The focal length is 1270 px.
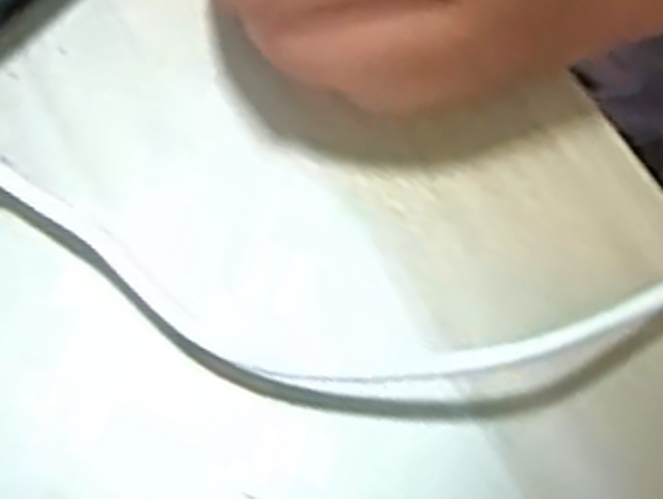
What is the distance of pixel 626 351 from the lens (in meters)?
0.23

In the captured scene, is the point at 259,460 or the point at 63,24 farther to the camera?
the point at 63,24

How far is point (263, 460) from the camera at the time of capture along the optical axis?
22.8cm

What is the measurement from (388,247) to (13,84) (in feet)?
0.28

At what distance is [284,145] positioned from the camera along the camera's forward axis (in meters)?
0.25

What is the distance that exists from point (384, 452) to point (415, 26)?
75mm

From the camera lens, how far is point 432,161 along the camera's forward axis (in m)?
0.25

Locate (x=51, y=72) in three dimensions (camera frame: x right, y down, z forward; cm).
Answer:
(-5.7, -3.6, 26.2)

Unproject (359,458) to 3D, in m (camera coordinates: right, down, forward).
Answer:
(0.005, 0.037, 0.227)

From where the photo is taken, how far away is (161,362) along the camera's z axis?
0.24 metres

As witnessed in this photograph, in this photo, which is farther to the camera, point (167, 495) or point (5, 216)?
point (5, 216)

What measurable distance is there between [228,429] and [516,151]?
0.254 ft

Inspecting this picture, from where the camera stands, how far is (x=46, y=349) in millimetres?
241

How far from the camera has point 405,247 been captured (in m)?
0.24

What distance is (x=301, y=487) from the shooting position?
225 millimetres

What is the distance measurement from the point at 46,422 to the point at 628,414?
10.6 centimetres

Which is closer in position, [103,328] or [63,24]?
[103,328]

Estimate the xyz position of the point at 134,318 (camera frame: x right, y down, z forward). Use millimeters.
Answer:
(-37, 13, 242)

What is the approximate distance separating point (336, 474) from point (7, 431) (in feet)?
0.20

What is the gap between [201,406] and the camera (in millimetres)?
235
